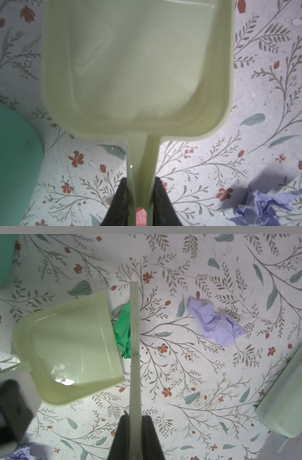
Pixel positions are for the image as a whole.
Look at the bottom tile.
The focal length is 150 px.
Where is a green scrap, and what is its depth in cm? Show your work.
Pixel: (123, 332)
Edges: (122, 311), (122, 357)
Span in the image = 357 - 311 = 46 px
Physical span ~ 6.7 cm
Distance from the camera = focal length * physical span / span in the image = 150 * 6.7 / 46 = 21.8 cm
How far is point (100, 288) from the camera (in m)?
0.21
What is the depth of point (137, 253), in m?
0.21
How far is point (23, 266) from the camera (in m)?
0.20
